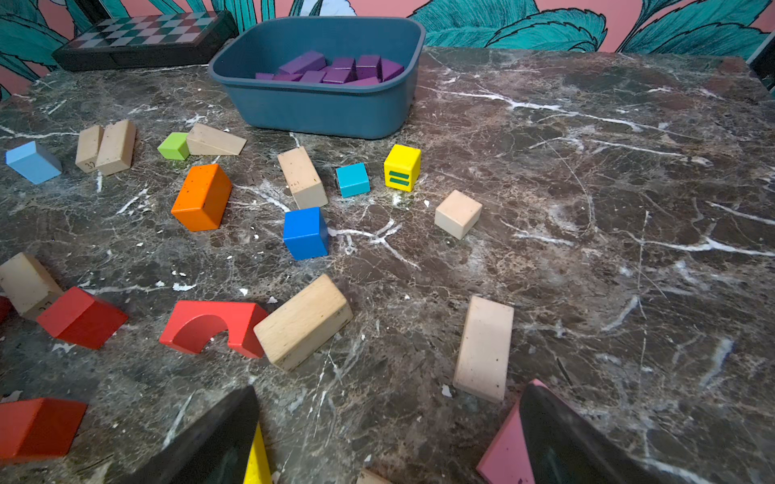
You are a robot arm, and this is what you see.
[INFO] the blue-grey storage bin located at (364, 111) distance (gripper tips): 27.3 cm.
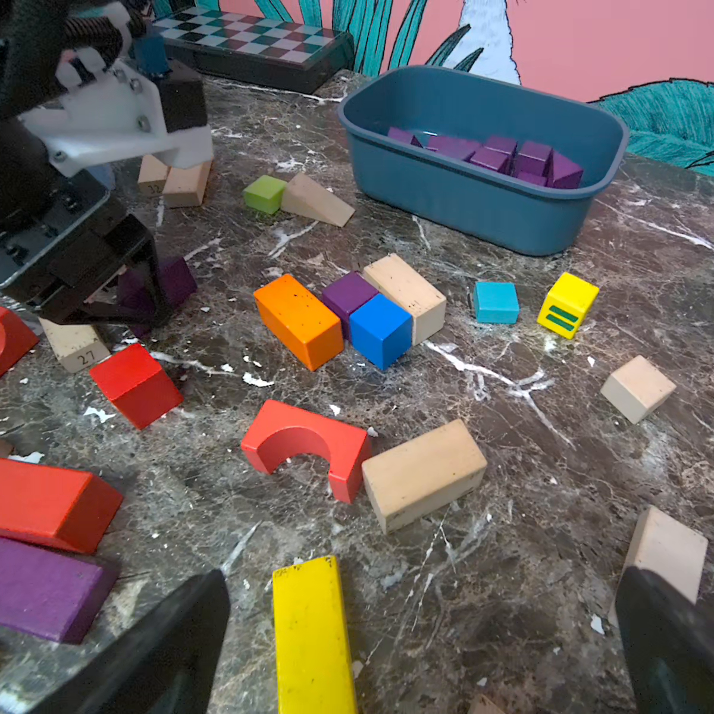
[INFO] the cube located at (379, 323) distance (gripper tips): 18.5 cm.
